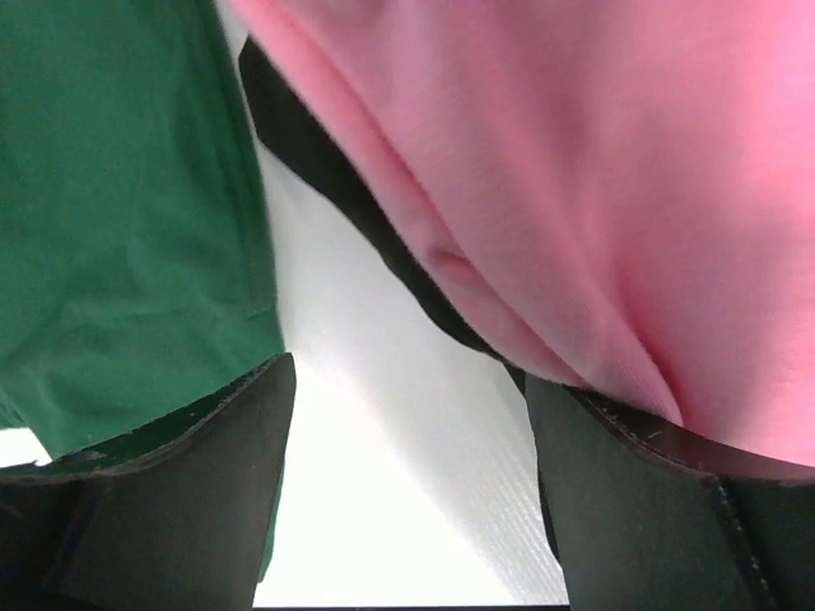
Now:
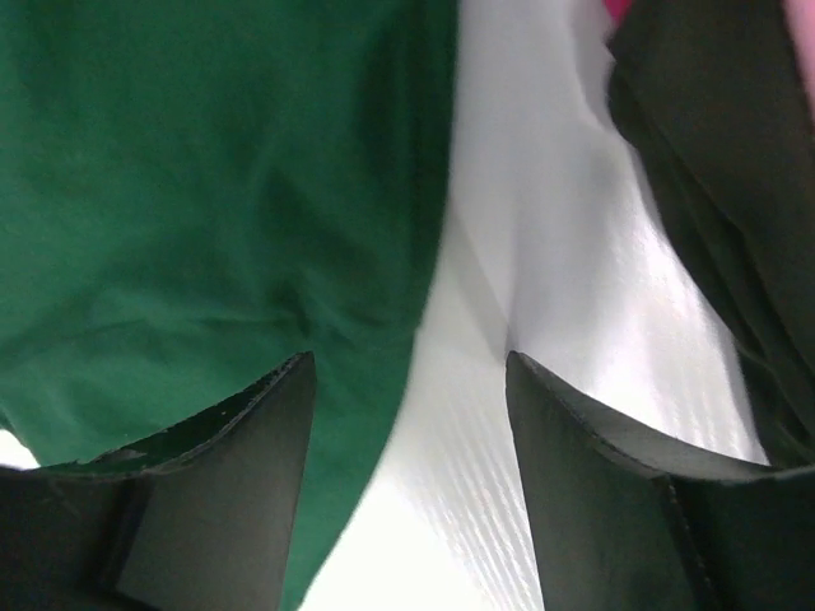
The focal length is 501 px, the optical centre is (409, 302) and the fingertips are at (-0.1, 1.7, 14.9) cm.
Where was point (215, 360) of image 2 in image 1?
[143, 347]
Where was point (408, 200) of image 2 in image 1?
[229, 205]
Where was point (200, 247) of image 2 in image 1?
[118, 262]
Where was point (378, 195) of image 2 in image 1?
[210, 205]
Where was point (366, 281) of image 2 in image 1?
[221, 271]
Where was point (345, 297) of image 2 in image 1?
[211, 285]
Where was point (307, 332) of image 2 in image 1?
[197, 316]
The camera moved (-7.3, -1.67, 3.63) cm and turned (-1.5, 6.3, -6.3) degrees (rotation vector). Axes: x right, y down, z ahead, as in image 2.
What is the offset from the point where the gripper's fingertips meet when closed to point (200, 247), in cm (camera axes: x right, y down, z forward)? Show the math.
In image 1: (118, 262)
Lens distortion: small
With the camera's turn undone = (118, 262) rotated by (1.5, -6.3, 6.3) degrees = (45, 208)
Shift in x = 45 − 200 = -155 px
Pixels from centre = 45 − 409 = -364 px
Depth = (focal length × move right − pixels from centre × move ahead) ÷ shift = (501 × (-7.3) − (-364) × 3.63) ÷ (-155) = (-3657.3 − (-1321.32)) ÷ (-155) = -2335.98 ÷ (-155) = 15.1 cm
Right of the camera = (x − centre x) × depth ÷ focal length = (200 − 409) × 15.1 ÷ 501 = -6.3 cm
Down from the camera = (y − centre y) × depth ÷ focal length = (247 − 302) × 15.1 ÷ 501 = -1.7 cm
Offset = (right, down, depth) − fingertips = (-6.3, -1.7, 15.1) − (-0.1, 1.7, 14.9) = (-6.2, -3.4, 0.2) cm
Between the fingers? no
